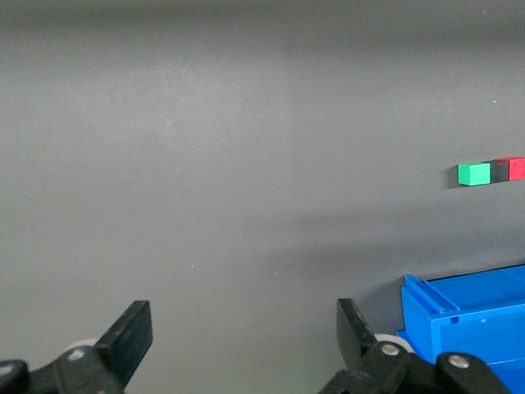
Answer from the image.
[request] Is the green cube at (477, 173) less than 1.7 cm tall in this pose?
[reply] No.
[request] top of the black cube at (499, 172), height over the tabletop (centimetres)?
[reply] 3.3 cm.
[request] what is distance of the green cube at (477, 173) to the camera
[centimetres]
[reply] 54.9 cm.
